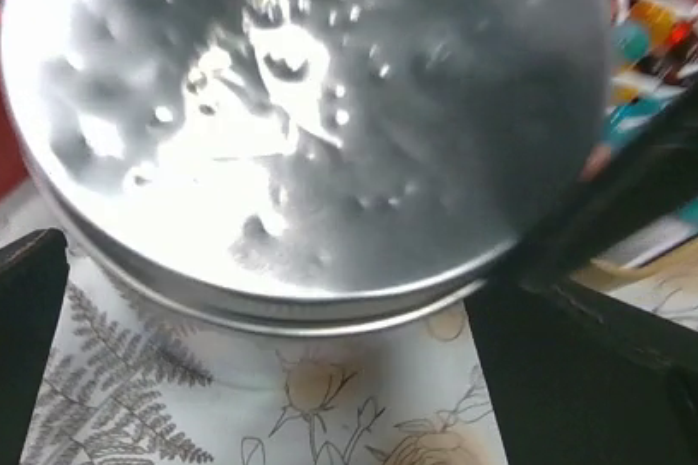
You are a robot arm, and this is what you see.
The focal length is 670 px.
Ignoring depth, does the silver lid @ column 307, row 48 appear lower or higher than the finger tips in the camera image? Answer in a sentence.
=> The silver lid @ column 307, row 48 is higher in the camera image.
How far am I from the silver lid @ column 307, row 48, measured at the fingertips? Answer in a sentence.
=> Measured at the fingertips, my distance to the silver lid @ column 307, row 48 is 0.070m.
